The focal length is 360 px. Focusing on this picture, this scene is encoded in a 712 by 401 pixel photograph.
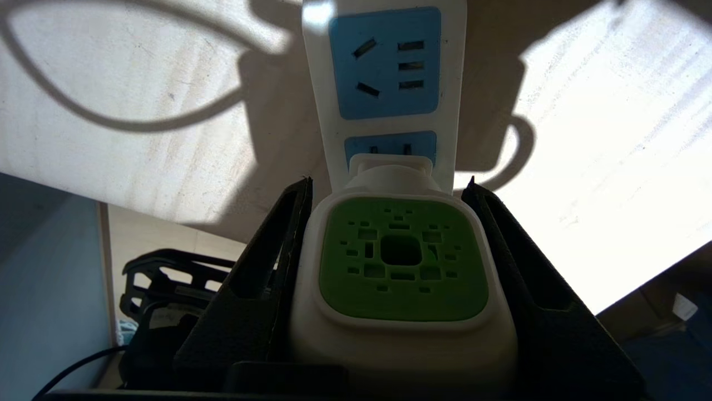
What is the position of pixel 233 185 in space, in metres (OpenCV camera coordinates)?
(-0.064, -0.010, 0.186)

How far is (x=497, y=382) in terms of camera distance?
0.231 feet

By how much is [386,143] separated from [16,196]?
118.5 cm

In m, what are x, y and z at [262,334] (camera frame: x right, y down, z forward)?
(-0.019, 0.026, 0.073)

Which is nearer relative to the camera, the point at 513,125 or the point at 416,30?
the point at 416,30

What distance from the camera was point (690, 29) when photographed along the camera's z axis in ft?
0.445

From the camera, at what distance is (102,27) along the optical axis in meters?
0.136

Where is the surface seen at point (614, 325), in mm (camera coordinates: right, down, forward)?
(797, 372, 1117)

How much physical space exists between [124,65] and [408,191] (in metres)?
0.127

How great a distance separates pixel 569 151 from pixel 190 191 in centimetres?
18.9

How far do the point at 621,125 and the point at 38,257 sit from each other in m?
1.251

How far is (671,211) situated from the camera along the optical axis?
192mm

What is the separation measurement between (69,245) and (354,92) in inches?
51.00

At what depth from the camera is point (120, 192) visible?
19.0 cm

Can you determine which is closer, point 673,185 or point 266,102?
point 266,102

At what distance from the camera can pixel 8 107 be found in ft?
0.522

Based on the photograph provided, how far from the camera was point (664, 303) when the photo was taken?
105.8 cm

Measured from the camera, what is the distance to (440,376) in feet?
0.224

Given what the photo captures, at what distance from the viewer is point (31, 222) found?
0.916m

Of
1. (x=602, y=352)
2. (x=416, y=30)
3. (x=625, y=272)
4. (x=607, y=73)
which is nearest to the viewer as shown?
(x=602, y=352)

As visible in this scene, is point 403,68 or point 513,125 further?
point 513,125

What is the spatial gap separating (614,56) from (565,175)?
0.057 meters

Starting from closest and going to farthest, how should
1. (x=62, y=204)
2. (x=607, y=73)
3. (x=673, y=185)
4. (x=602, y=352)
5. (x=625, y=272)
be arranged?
(x=602, y=352) < (x=607, y=73) < (x=673, y=185) < (x=625, y=272) < (x=62, y=204)
